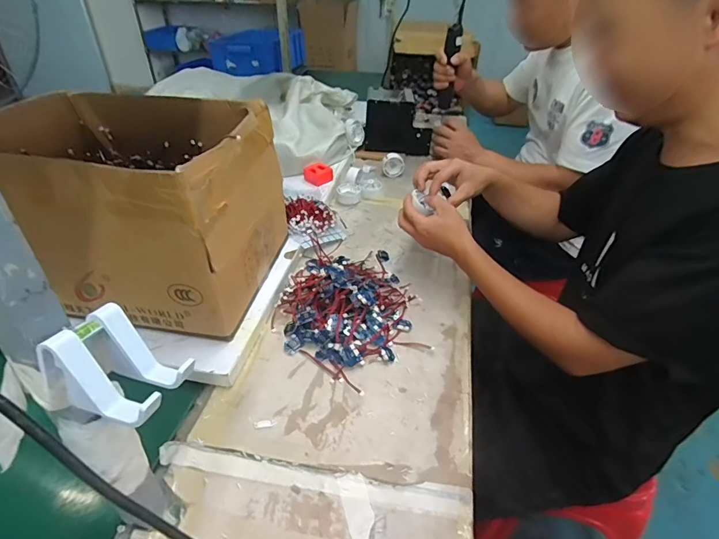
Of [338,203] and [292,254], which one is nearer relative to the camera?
[292,254]

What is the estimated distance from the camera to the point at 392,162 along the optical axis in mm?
1046

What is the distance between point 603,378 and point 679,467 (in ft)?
3.005

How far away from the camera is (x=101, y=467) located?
33.6cm

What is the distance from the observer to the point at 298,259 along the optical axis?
0.759 m

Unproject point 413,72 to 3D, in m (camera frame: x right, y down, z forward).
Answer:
(0.188, -0.689, 1.476)

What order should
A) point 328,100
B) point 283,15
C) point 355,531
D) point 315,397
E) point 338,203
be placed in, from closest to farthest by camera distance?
point 355,531 < point 315,397 < point 338,203 < point 328,100 < point 283,15

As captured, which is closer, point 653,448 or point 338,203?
point 653,448

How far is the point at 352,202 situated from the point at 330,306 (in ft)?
1.197

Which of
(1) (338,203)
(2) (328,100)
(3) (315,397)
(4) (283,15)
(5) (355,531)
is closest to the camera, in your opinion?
(5) (355,531)

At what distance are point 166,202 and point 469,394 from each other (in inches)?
17.17

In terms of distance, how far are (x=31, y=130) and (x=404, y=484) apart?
0.722 metres

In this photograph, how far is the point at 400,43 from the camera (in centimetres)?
133.9

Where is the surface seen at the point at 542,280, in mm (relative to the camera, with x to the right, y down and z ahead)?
(479, 28, 1104)

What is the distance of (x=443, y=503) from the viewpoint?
1.468 feet

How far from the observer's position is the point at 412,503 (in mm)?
450

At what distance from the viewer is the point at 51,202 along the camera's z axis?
0.490 meters

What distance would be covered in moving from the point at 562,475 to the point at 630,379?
21.4 cm

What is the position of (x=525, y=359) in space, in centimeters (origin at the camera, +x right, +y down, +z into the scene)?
(29.5, 16.0, 75.0)

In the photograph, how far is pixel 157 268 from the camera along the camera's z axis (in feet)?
1.722

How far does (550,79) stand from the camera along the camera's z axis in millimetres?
1007

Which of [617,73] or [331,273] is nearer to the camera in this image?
[617,73]

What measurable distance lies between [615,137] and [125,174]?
2.872 ft
